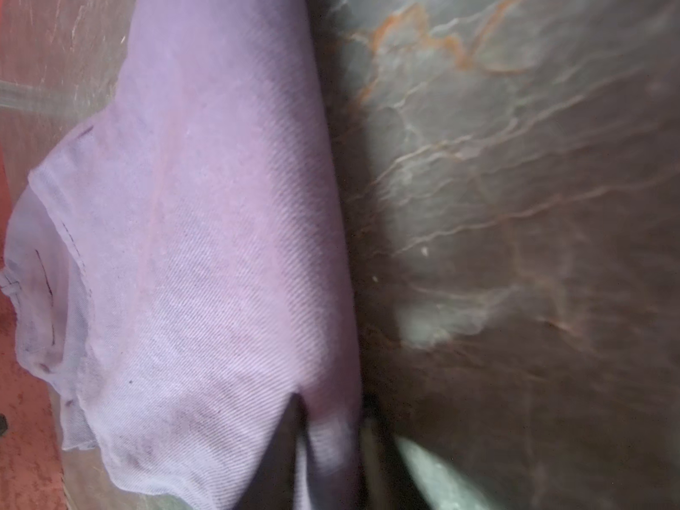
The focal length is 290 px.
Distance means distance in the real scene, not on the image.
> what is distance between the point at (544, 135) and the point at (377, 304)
That's roughly 5.9 cm.
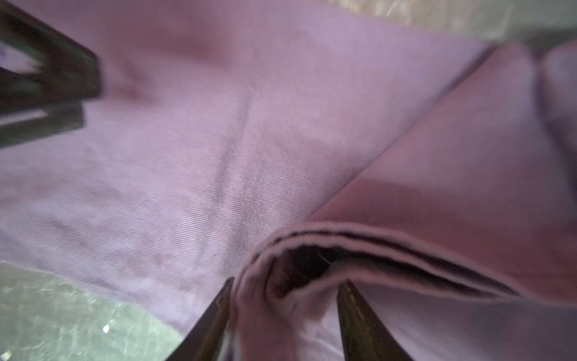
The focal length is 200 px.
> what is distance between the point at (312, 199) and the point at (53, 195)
That's roughly 21.2 cm.
